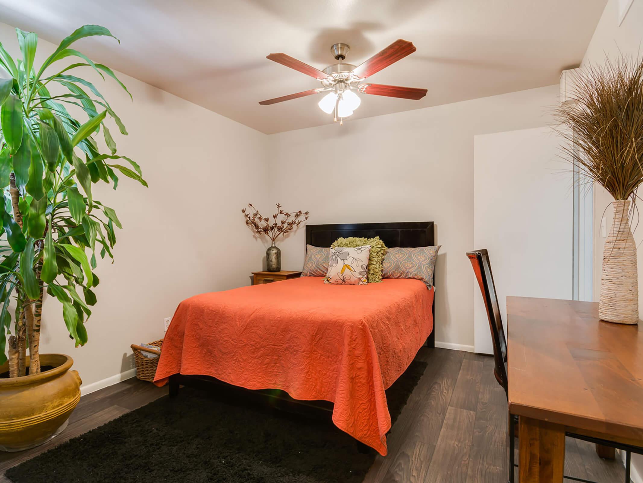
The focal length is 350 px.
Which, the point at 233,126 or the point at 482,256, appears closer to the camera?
the point at 482,256

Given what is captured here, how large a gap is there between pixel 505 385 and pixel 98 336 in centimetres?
276

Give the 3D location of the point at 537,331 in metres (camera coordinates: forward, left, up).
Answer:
(1.27, -0.77, -0.32)

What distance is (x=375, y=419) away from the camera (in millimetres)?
1723

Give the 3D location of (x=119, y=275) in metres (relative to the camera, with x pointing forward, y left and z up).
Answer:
(2.80, 1.64, -0.27)

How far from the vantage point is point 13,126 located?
151 centimetres

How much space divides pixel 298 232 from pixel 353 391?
293 cm

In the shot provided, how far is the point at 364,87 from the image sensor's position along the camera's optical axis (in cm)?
261

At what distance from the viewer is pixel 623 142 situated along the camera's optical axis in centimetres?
132

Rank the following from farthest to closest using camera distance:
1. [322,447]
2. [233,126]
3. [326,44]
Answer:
[233,126] → [326,44] → [322,447]

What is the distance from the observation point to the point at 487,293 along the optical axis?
149 centimetres

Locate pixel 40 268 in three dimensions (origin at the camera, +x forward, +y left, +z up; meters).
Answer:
(1.90, 1.56, -0.15)

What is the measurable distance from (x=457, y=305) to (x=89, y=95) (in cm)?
374

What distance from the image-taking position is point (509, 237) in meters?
3.15

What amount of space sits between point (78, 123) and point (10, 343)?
4.31ft

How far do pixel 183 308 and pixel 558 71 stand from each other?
3.55 m

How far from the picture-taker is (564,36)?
2.43 m

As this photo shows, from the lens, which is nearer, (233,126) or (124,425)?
(124,425)

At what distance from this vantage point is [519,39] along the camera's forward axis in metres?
2.46

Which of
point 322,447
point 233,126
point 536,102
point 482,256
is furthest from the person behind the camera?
point 233,126

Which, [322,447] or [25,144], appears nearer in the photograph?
[25,144]

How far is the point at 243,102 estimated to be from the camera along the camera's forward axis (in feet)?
11.5

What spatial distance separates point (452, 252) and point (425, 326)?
0.95 metres
